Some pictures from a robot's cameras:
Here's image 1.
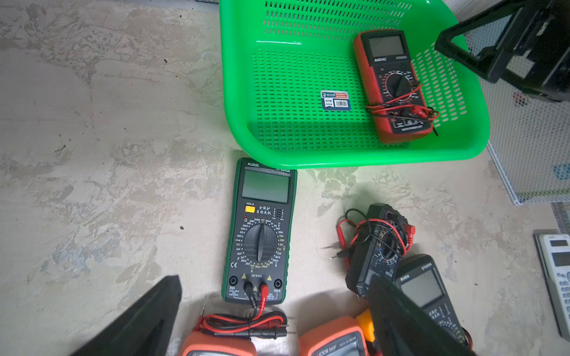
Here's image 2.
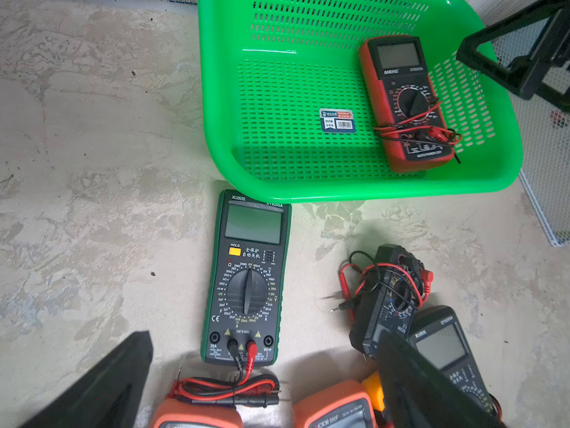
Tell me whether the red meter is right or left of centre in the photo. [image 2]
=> Right
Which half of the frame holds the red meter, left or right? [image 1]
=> Right
